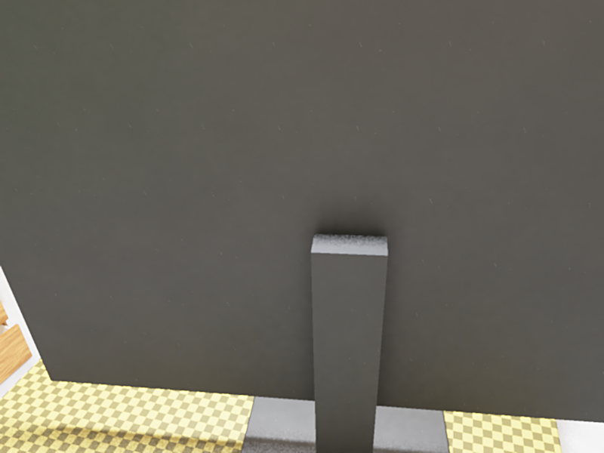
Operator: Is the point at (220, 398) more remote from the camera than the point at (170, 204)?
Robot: Yes.
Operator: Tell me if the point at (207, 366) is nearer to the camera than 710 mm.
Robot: Yes.
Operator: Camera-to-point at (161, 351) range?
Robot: 463 mm.
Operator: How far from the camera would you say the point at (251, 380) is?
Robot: 470 mm.
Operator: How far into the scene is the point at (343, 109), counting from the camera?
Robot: 320 mm.
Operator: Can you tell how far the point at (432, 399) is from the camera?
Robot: 455 mm.
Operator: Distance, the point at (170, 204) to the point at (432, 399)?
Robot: 299 mm.
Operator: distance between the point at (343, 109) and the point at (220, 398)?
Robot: 409 mm.
